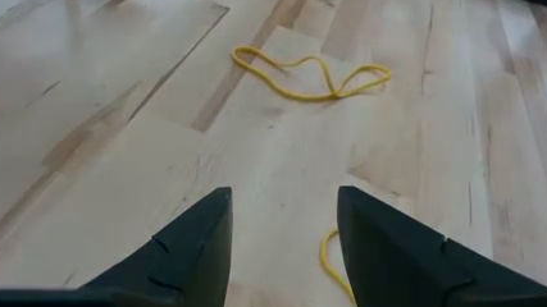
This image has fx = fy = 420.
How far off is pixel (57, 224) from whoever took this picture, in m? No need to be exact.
about 0.19 metres

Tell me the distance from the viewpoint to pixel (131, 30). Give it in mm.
about 312 millimetres

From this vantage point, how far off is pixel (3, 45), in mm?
about 268 millimetres

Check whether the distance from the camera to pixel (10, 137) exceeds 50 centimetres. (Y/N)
N

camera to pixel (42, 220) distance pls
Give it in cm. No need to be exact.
about 19 centimetres

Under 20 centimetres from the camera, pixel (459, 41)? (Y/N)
N

